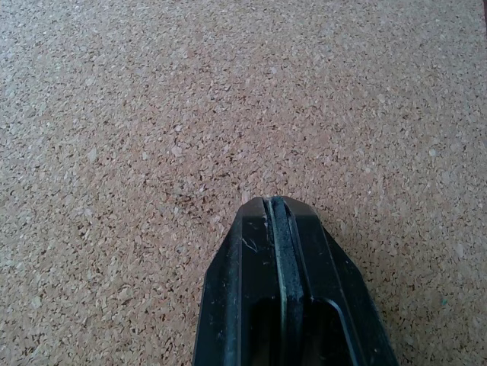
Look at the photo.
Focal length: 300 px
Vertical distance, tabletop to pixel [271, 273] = 1.5 inches
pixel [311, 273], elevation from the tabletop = 1.5 inches
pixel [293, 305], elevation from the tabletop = 1.5 inches
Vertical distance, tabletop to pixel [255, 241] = 1.3 inches
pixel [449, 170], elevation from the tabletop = 0.0 inches
